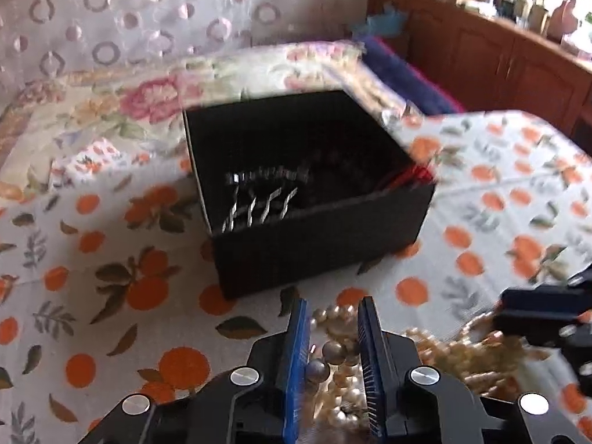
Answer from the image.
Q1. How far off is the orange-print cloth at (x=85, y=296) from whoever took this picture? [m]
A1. 0.178

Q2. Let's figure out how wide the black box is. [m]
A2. 0.139

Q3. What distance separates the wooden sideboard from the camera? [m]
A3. 1.376

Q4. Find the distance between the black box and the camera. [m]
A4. 0.188

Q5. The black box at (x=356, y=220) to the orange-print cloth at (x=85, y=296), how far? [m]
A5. 0.172

